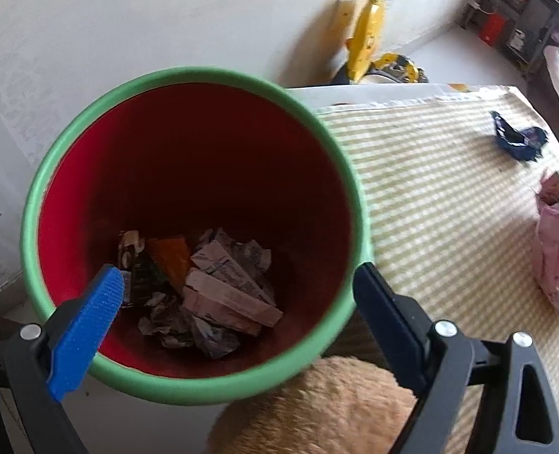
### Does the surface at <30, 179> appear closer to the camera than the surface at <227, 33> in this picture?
yes

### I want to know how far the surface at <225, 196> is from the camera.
~32.4 centimeters

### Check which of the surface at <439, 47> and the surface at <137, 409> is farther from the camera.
the surface at <439, 47>

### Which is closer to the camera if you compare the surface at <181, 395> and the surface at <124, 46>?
the surface at <181, 395>

